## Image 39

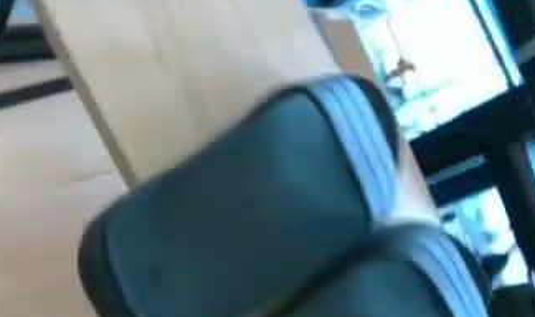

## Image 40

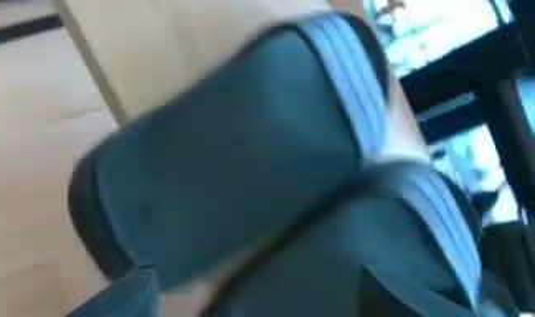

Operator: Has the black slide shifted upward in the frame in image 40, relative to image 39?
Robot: Yes.
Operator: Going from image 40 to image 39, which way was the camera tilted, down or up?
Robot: Up.
